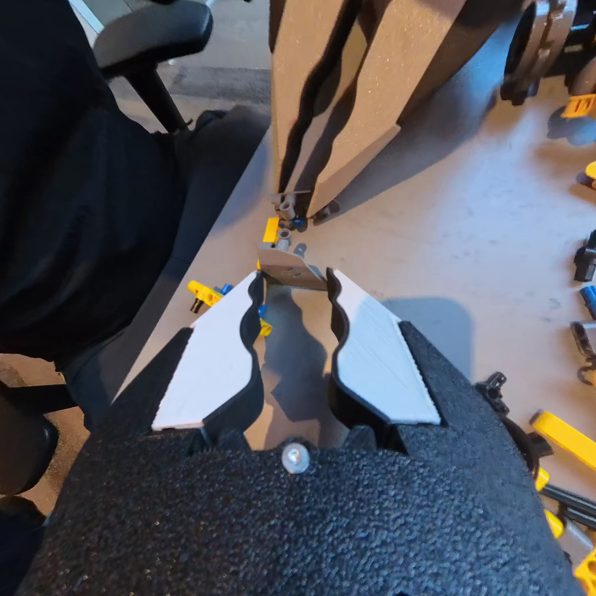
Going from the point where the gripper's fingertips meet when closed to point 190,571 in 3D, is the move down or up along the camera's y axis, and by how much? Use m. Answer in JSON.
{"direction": "down", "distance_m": 0.056}

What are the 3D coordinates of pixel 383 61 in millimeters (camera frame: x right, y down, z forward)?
(35, -95, 101)

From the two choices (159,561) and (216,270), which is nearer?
(159,561)

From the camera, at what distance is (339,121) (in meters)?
0.18

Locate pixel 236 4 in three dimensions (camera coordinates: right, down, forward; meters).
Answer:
(-0.370, -1.761, 1.502)

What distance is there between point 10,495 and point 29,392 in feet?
0.56

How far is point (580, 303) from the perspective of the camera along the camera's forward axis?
0.371 ft

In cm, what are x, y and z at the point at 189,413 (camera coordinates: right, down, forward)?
(-2.8, 3.0, 6.4)

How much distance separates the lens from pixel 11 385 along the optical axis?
1.20 metres

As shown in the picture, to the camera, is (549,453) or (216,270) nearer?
(549,453)

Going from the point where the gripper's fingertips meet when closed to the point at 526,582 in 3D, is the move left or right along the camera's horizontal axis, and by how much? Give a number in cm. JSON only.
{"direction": "right", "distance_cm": 3.5}

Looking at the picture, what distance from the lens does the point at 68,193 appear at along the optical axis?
233mm

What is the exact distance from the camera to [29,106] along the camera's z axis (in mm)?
197

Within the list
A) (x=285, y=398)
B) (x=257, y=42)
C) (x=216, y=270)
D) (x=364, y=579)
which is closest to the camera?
(x=364, y=579)

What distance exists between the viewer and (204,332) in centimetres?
9.0

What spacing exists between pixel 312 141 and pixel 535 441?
20.7cm

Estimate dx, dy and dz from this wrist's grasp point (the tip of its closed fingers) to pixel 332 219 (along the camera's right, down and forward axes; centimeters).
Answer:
(2.3, -3.7, 1.2)

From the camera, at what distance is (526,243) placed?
12.6 centimetres

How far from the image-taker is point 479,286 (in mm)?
128

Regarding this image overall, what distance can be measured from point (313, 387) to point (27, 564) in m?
0.26

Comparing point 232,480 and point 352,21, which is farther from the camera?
point 352,21

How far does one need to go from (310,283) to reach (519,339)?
4.14 inches

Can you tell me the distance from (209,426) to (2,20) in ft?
1.03

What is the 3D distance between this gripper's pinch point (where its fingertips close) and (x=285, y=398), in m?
0.07

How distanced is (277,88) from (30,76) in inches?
8.73

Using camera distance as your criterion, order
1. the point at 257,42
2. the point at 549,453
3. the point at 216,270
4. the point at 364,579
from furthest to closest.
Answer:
the point at 257,42, the point at 216,270, the point at 549,453, the point at 364,579

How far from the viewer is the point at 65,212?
9.15 inches
